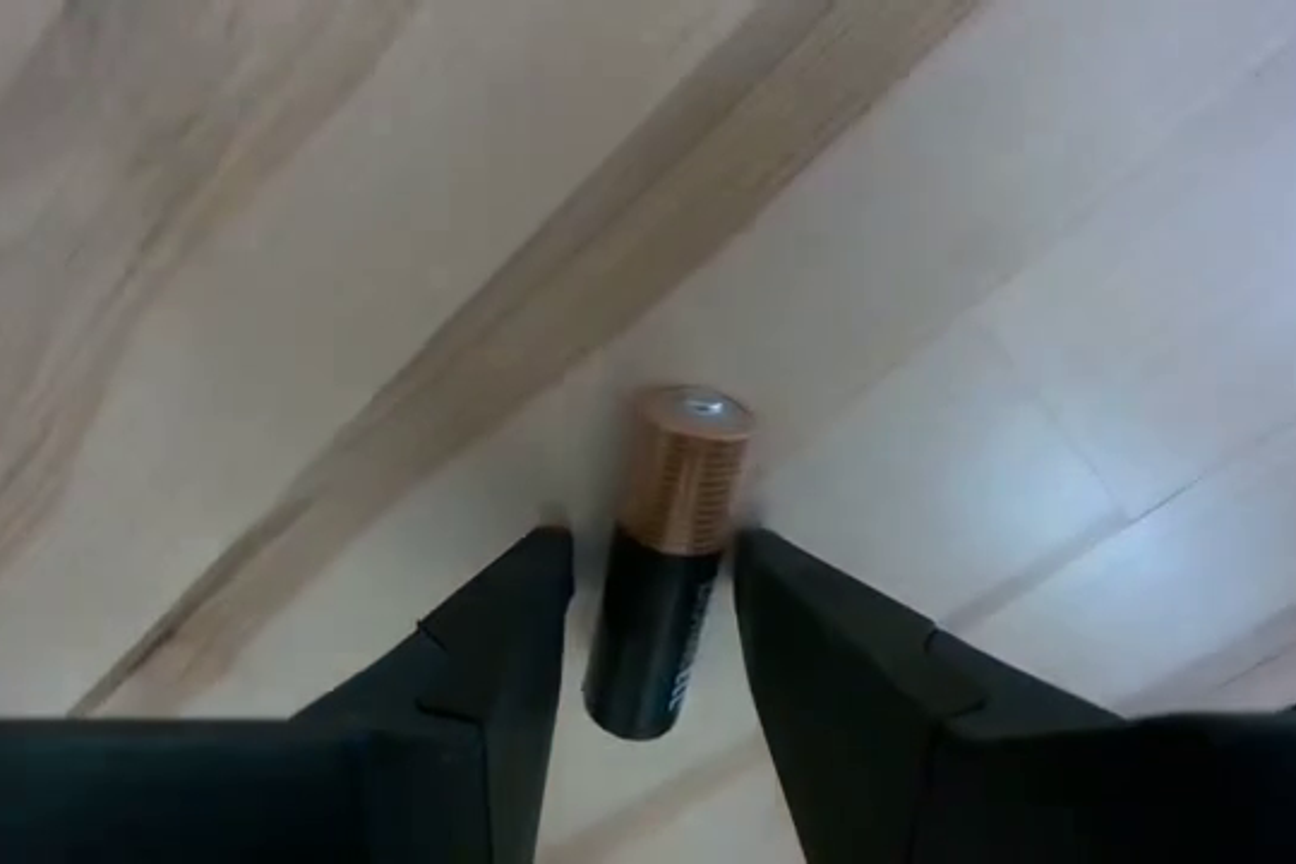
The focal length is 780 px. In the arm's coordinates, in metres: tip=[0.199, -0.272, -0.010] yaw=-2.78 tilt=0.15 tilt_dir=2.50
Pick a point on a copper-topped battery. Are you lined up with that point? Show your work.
Copper-topped battery: at (694, 423)
Where the gripper would land: (642, 577)
Error right in the picture ≈ 0.003 m
Error up in the picture ≈ 0.030 m
Picture right, in the arm's axes = (cos(yaw), sin(yaw)) = (cos(-2.78), sin(-2.78)) = (-0.935, -0.354)
Picture up, in the arm's axes = (-sin(yaw), cos(yaw)) = (0.354, -0.935)
Move = error right · picture right + error up · picture up = 0.003 · (-0.935, -0.354) + 0.030 · (0.354, -0.935) = (0.008, -0.029) m
Target = tip + move = (0.199, -0.272) + (0.008, -0.029) = (0.207, -0.301) m
Distance to move = √(0.008² + (-0.029)²) = 0.030 m
Lined up (within 0.02 m)? 0.030 ≥ 0.02, so no
